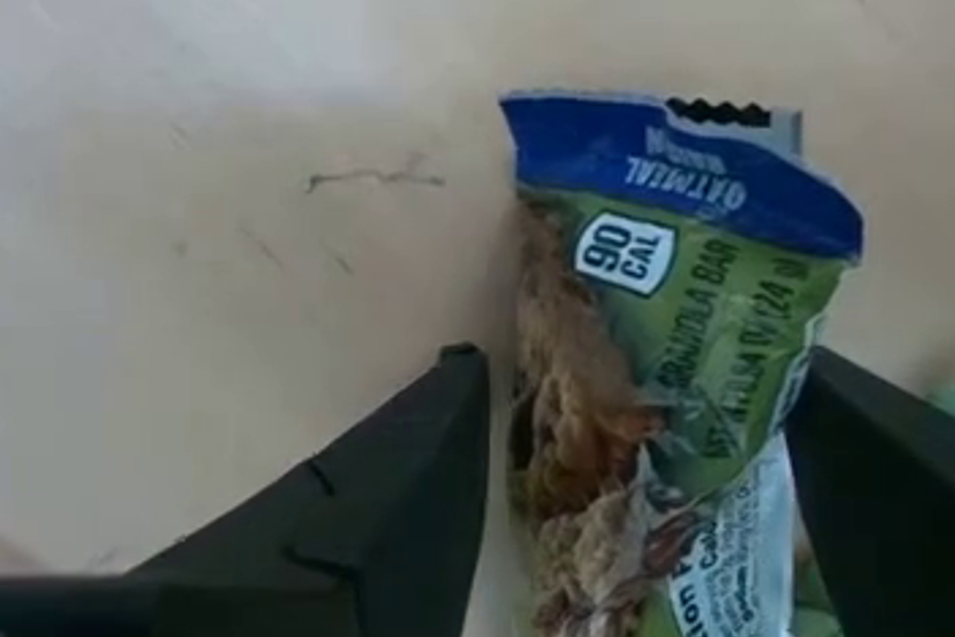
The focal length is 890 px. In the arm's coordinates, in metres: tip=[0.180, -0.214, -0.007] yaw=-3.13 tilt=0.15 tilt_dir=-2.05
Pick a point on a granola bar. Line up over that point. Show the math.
Granola bar: pixel (657, 385)
Where the gripper would land: (658, 395)
Error right in the picture ≈ -0.004 m
Error up in the picture ≈ 0.009 m
Picture right, in the arm's axes = (cos(yaw), sin(yaw)) = (cos(-3.13), sin(-3.13)) = (-1.000, -0.012)
Picture up, in the arm's axes = (-sin(yaw), cos(yaw)) = (0.012, -1.000)
Move = error right * picture right + error up * picture up = -0.004 * (-1.000, -0.012) + 0.009 * (0.012, -1.000) = (0.004, -0.009) m
New position = tip + move = (0.180, -0.214) + (0.004, -0.009) = (0.184, -0.223) m
Distance to move = sqrt(0.004^2 + (-0.009)^2) = 0.010 m
Lined up before moving (within 0.02 m)? 0.010 < 0.02, so yes
